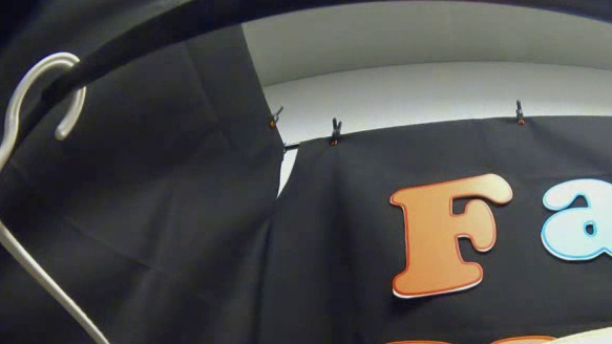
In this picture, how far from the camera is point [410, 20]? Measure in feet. 4.7 feet
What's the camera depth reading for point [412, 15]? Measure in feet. 4.6 feet
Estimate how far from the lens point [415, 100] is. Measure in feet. 4.4 feet
